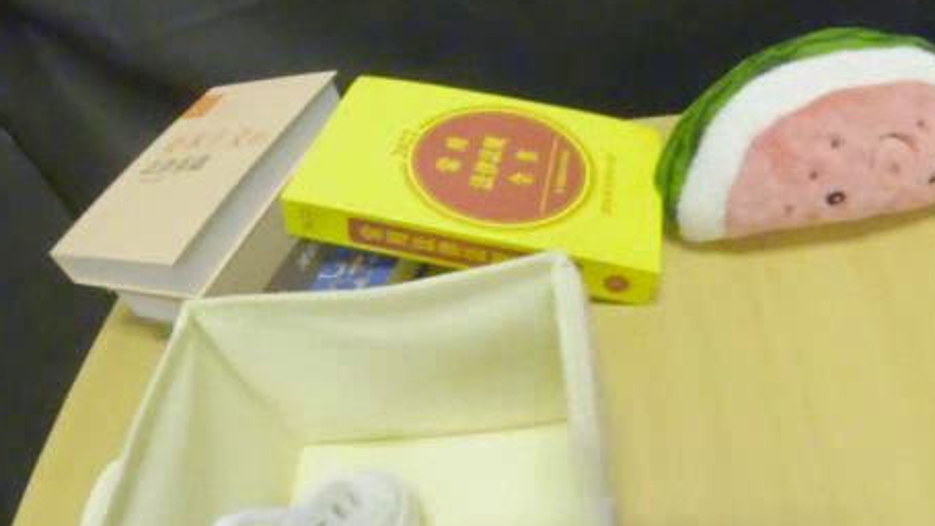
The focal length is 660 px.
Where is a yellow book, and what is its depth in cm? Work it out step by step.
Pixel: (455, 177)
Opposite edges: (310, 147), (661, 219)
Apparent size = √((661 − 310)² + (219 − 147)²) = 358 px
True size ≈ 26.4 cm
Depth = focal length × true size ÷ apparent size = 660 × 26.4 ÷ 358 = 48.7 cm
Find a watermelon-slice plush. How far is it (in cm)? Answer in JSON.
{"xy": [847, 130], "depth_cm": 39.3}
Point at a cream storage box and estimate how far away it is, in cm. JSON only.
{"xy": [418, 377], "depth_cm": 32.7}
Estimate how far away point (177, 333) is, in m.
0.279
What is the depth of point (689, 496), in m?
0.331
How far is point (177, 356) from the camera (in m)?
0.277
